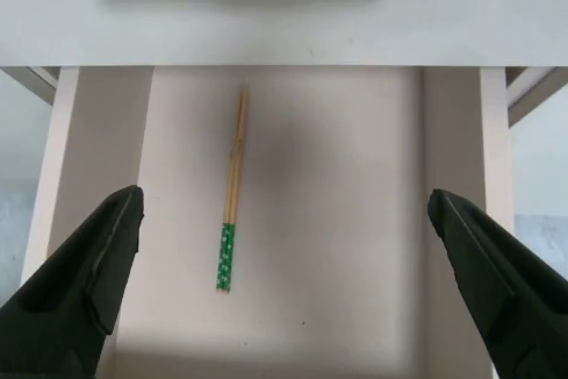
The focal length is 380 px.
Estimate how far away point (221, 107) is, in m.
0.43
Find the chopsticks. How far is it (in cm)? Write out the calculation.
Position in the image: (232, 192)
Endpoints: (223, 290), (242, 89)
Size in the image = sqrt((242 - 223)^2 + (290 - 89)^2) = 202 px
Actual size: about 22.2 cm
Distance = focal length * actual size / size in the image = 380 * 22.2 / 202 = 41.8 cm
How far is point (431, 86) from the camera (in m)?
0.37
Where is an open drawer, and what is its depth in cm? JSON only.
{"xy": [356, 291], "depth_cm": 38.1}
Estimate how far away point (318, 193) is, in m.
0.40
